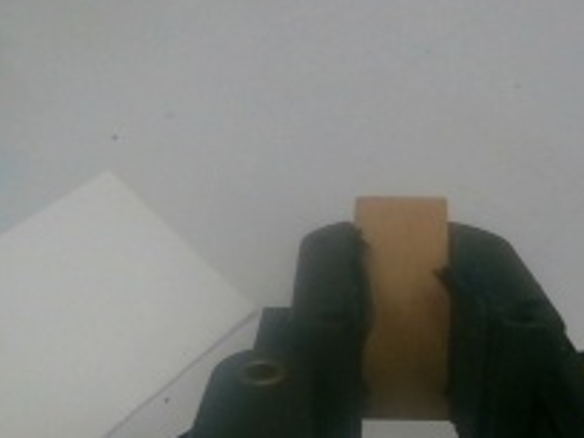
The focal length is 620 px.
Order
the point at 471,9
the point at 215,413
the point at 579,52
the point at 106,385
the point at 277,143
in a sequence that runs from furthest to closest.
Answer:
the point at 471,9 > the point at 579,52 > the point at 277,143 > the point at 106,385 > the point at 215,413

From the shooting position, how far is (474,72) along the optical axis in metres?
0.329

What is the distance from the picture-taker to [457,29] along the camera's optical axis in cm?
35.2

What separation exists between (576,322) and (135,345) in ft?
0.568

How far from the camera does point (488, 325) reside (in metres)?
0.075

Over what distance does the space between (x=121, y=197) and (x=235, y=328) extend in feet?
0.286

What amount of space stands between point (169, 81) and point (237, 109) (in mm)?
43

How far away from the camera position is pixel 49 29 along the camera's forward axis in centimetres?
36.6

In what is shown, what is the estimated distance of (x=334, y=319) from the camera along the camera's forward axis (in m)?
0.077

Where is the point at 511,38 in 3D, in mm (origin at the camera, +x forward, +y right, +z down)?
(346, 124, -102)

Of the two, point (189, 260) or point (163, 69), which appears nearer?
point (189, 260)

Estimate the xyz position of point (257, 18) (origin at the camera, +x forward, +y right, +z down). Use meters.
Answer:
(0.366, -0.018, -0.115)

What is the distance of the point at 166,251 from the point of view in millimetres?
267

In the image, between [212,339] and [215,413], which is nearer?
[215,413]

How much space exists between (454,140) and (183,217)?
0.438 ft

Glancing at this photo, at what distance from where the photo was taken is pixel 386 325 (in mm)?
93

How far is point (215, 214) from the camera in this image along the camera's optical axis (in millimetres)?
278

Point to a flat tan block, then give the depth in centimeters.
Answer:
(403, 302), 9.3 centimeters
